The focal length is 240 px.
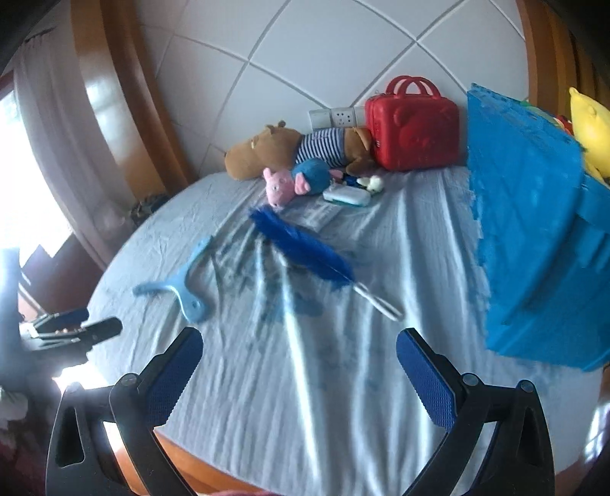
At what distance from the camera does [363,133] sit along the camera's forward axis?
0.59 metres

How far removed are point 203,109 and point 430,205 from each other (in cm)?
94.2

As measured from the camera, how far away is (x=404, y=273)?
0.39m

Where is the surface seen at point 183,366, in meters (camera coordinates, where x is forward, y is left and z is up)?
(0.087, 0.051, -0.047)

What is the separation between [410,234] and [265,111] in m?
0.71

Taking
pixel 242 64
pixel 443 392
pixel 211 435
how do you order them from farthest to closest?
pixel 242 64 > pixel 211 435 > pixel 443 392

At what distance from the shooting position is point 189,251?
57.4 cm

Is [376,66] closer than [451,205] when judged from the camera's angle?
No

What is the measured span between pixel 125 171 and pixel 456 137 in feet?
4.86

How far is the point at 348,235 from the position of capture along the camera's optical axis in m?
0.48

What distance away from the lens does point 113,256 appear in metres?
1.28

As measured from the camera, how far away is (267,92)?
2.329ft

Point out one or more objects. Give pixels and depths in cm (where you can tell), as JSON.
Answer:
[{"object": "blue plastic crate", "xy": [534, 229]}, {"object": "yellow plush", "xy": [591, 122]}, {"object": "wall socket", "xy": [336, 115], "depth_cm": 71.8}, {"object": "small white case", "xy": [347, 197], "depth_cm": 55.2}, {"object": "white padded headboard", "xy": [305, 50]}, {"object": "dark blue feather duster", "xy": [301, 244], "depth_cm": 46.6}]

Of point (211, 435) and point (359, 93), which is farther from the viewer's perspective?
point (359, 93)

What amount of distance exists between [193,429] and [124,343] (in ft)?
0.92

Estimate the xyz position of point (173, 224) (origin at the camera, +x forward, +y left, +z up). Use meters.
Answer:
(0.707, 0.431, 0.119)

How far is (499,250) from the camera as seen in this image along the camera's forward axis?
0.630 feet

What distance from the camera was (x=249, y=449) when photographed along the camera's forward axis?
235 millimetres
